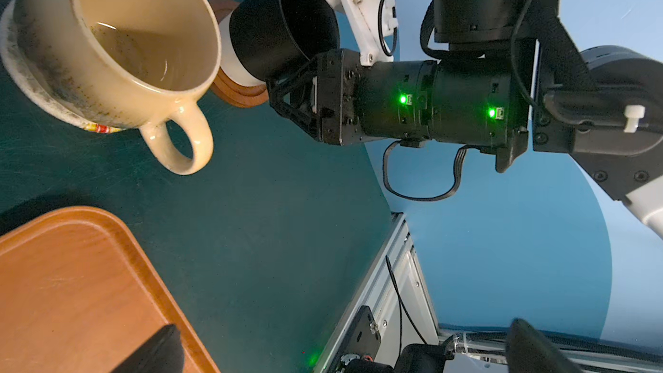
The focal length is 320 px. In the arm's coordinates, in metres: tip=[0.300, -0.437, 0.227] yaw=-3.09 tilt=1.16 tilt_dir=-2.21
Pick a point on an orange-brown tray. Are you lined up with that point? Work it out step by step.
Orange-brown tray: at (23, 320)
Spot straight below the gripper: (71, 298)
Offset right in the image ≈ -0.021 m
Offset up in the image ≈ -0.009 m
Image right, in the arm's axes = (cos(yaw), sin(yaw)) = (cos(-3.09), sin(-3.09)) = (-0.999, -0.052)
Image up, in the arm's axes = (-sin(yaw), cos(yaw)) = (0.052, -0.999)
Move = offset right × image right + offset up × image up = -0.021 × (-0.999, -0.052) + (-0.009) × (0.052, -0.999) = (0.021, 0.010) m
New position = tip + move = (0.300, -0.437) + (0.021, 0.010) = (0.321, -0.427) m
Length of the move = √(0.021² + 0.010²) = 0.023 m
Lined up (within 0.02 m)? 0.023 ≥ 0.02, so no
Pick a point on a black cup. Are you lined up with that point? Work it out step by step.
Black cup: at (278, 41)
Spot straight below the gripper: (71, 298)
Offset right in the image ≈ 0.076 m
Offset up in the image ≈ 0.186 m
Image right, in the arm's axes = (cos(yaw), sin(yaw)) = (cos(-3.09), sin(-3.09)) = (-0.999, -0.052)
Image up, in the arm's axes = (-sin(yaw), cos(yaw)) = (0.052, -0.999)
Move = offset right × image right + offset up × image up = 0.076 × (-0.999, -0.052) + 0.186 × (0.052, -0.999) = (-0.066, -0.190) m
New position = tip + move = (0.300, -0.437) + (-0.066, -0.190) = (0.234, -0.627) m
Length of the move = √((-0.066)² + (-0.190)²) = 0.201 m
Lined up (within 0.02 m)? 0.201 ≥ 0.02, so no
